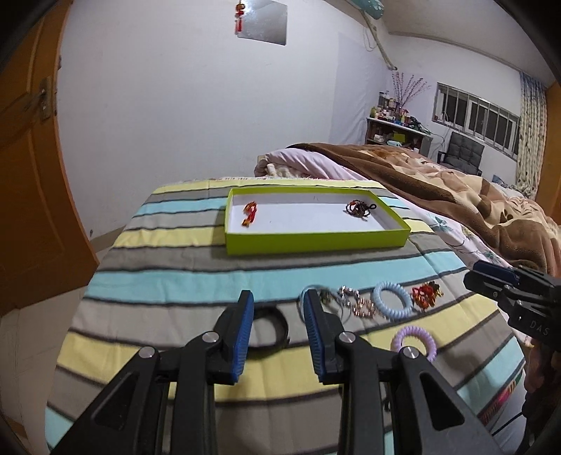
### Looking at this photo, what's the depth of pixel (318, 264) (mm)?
268 mm.

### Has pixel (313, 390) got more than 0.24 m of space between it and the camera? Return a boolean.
False

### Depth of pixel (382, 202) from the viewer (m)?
0.367 m.

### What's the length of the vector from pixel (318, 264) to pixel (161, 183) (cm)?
118.6 cm.

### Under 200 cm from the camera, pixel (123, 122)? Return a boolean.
True

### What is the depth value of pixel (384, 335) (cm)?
18.3 cm.

